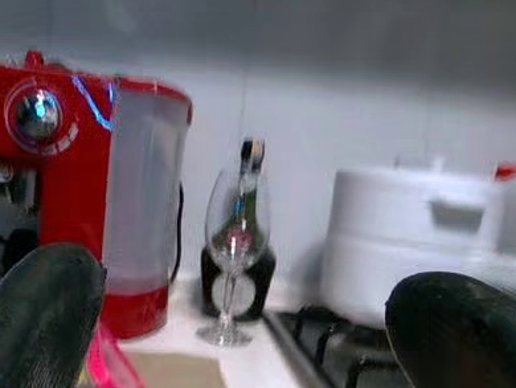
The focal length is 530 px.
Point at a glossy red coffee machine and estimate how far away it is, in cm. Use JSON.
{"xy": [102, 138], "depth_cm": 54.7}
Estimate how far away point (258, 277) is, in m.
0.668
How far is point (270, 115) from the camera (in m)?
0.787
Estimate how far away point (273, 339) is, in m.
0.633
